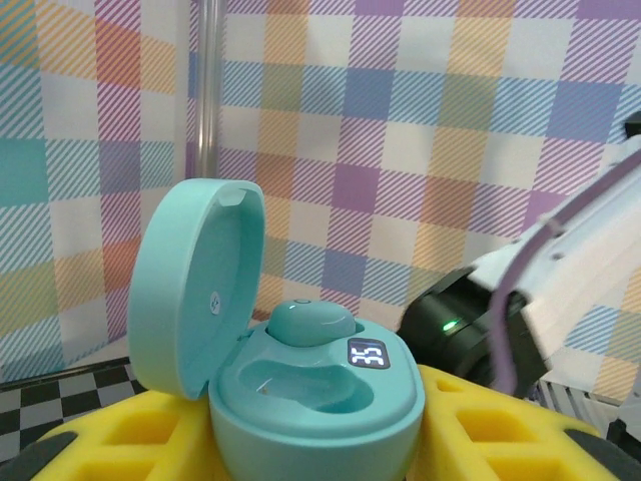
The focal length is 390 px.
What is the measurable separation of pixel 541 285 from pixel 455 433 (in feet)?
0.672

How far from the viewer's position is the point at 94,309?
0.674 metres

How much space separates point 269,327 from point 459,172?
0.683 m

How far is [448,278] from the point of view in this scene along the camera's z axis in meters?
0.280

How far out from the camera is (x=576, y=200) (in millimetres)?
263

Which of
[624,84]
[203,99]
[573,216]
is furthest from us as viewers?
[203,99]

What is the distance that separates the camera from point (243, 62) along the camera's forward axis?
0.798m

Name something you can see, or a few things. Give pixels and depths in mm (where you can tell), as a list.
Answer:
- green light [448, 326]: 243 mm
- purple cable [498, 332]

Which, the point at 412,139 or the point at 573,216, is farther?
the point at 412,139

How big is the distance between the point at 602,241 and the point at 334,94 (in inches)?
23.59

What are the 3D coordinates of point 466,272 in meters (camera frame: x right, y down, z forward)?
(0.106, 0.021, 0.275)

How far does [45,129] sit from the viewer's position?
21.11 inches

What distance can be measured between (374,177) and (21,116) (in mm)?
557

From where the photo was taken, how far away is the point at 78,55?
56.1cm

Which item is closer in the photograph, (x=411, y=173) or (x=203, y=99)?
(x=411, y=173)

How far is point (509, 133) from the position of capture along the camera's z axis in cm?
66.3

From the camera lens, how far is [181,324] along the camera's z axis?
0.056 m

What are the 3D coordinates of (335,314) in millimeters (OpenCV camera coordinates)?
(5, 17, 91)
